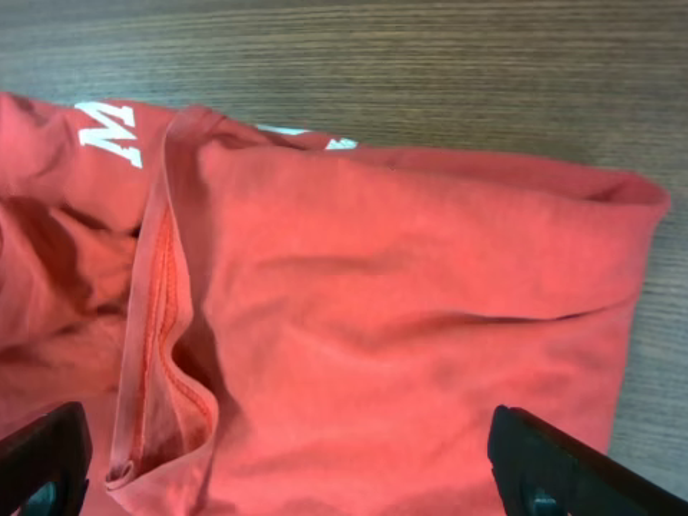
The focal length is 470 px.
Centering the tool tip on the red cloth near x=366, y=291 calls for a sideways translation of 1.1 inches right.
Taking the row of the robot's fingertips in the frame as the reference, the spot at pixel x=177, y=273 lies above it.
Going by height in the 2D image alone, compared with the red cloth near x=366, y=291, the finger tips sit lower.
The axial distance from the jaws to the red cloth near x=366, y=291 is 4.0 inches.
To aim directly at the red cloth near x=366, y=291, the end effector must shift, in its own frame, down.
